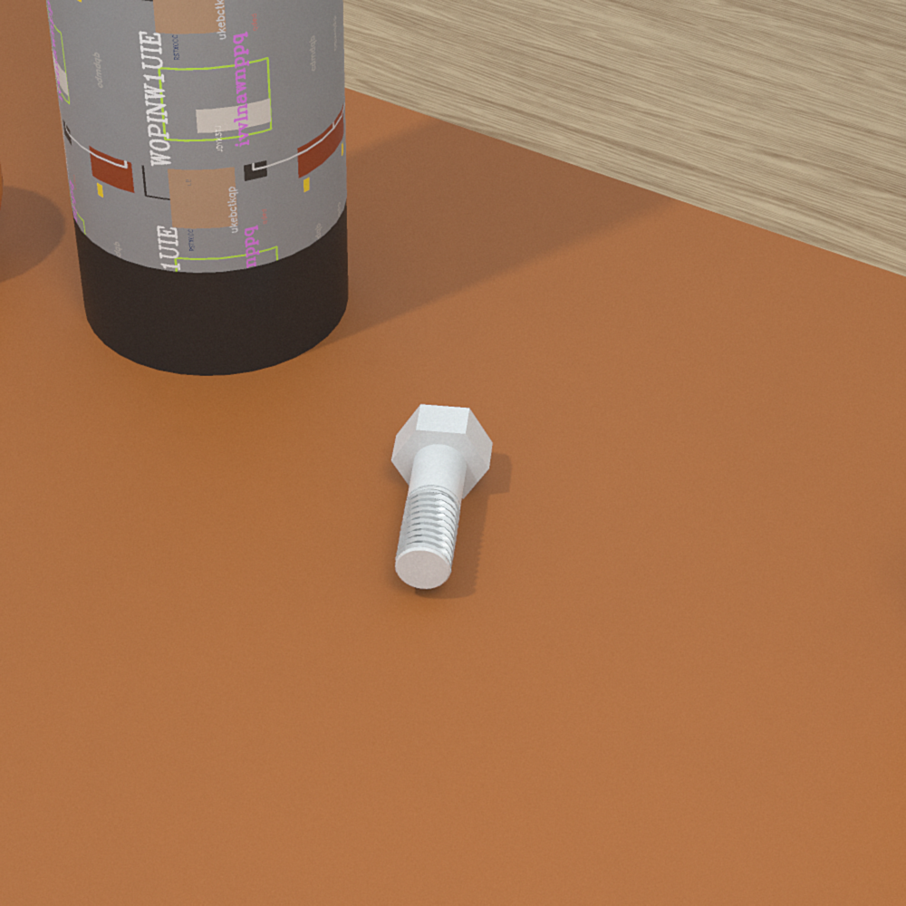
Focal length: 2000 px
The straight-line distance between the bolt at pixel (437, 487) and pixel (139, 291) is 123 mm.
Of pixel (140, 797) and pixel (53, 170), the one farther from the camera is pixel (53, 170).
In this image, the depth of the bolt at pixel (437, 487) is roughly 568 mm.
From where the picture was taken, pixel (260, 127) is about 585 mm away.
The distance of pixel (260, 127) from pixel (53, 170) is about 169 mm.
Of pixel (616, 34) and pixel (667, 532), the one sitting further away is pixel (616, 34).
